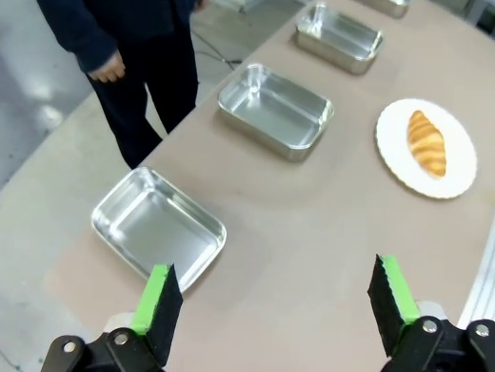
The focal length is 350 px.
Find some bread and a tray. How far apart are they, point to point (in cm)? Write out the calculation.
Bread: pixel (425, 139), depth ≈ 57.9 cm
Tray: pixel (150, 222), depth ≈ 51.9 cm
Offset in the image plane ≈ 50.3 cm
Depth offset = 57.9 − 51.9 = 6.0 cm
Distance = √(offset in the image plane² + depth offset²) = √(50.3² + 6.0²) = 50.7 cm
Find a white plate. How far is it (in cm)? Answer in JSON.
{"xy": [391, 127], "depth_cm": 61.7}
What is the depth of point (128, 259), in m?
0.46
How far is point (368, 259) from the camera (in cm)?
51.3
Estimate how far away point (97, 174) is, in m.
1.62
